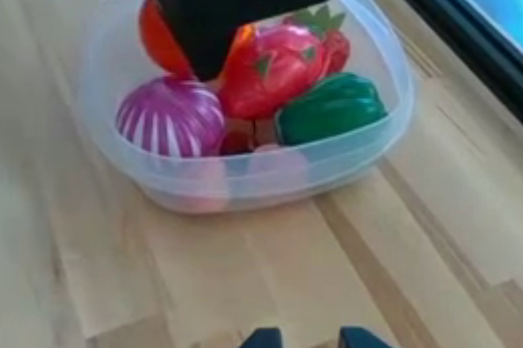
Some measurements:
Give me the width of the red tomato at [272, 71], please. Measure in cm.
Close to 3.7 cm.

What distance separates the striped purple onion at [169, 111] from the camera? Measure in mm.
340 mm.

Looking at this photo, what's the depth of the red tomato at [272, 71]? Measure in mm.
Maybe 351 mm.

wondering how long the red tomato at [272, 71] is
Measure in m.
0.063 m.

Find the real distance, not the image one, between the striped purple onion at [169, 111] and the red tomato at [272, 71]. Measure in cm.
About 5.9 cm.

